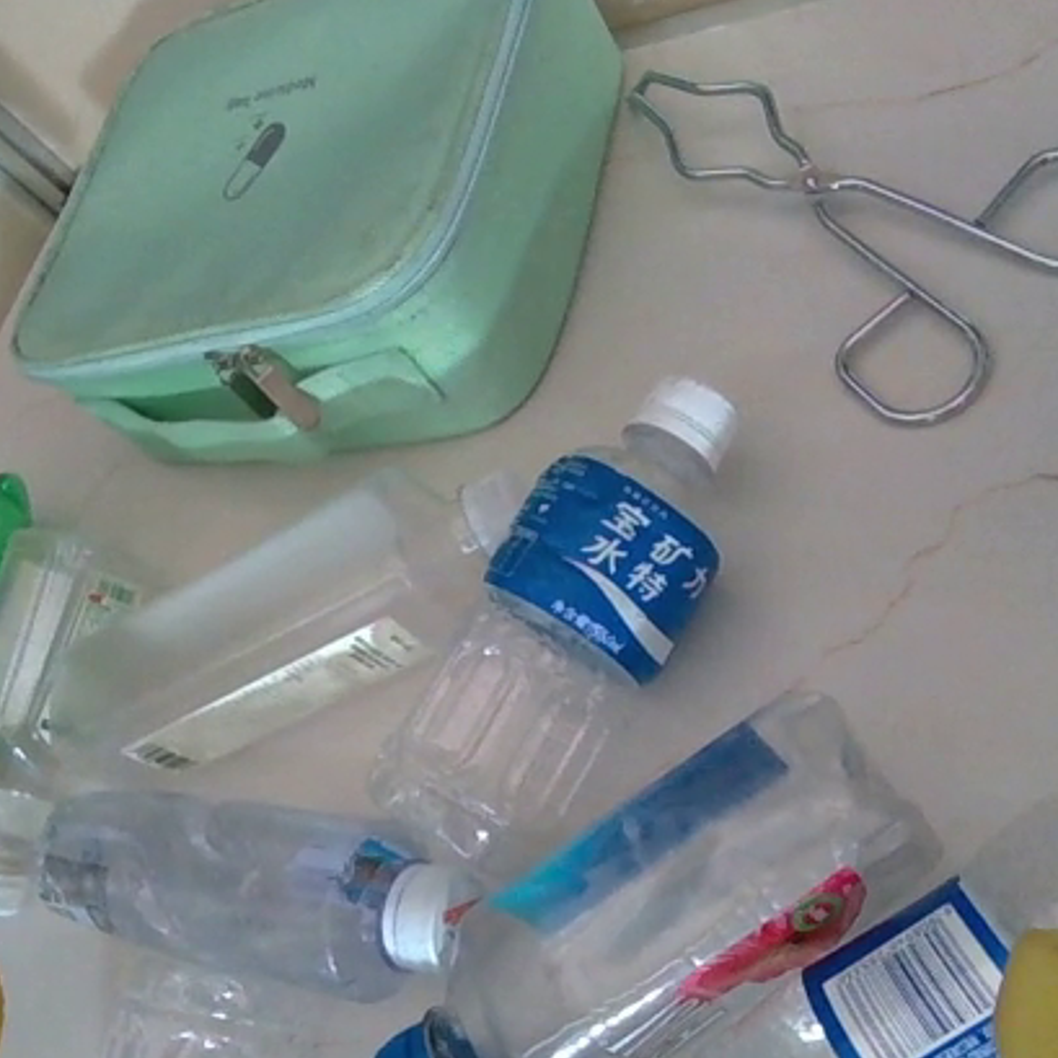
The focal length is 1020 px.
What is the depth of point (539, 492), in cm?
30.8
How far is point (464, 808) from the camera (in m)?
0.284
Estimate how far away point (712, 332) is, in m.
0.377
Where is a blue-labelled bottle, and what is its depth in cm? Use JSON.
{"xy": [601, 575], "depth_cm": 28.9}
